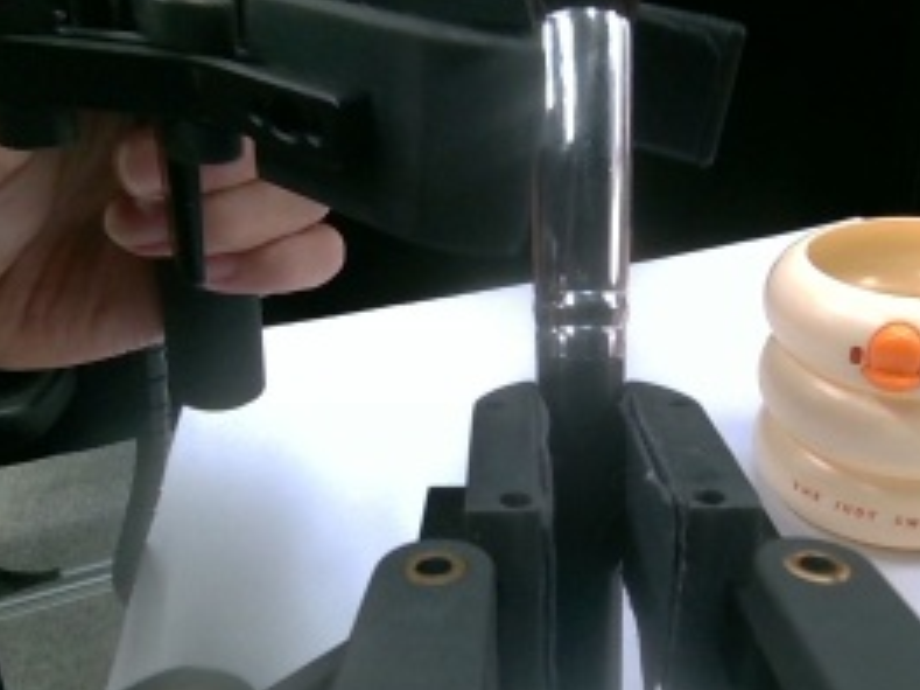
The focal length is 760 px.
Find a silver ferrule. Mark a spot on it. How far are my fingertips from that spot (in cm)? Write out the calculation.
Where the fingertips would meet: pixel (573, 446), depth ≈ 11.2 cm
Silver ferrule: pixel (582, 162), depth ≈ 8.6 cm
Forward = object depth − fingertip depth = 8.6 − 11.2 = -2.6 cm
Right of the fingertips ≈ -0.1 cm
Down from the fingertips ≈ -3.3 cm
Straight-line distance = √(forward² + right² + down²) = √((-2.6)² + (-0.1)² + (-3.3)²) = 4.2 cm
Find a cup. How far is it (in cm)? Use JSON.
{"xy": [907, 411], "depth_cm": 24.6}
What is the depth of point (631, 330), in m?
0.459
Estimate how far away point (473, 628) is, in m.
0.061
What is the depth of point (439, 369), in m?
0.440
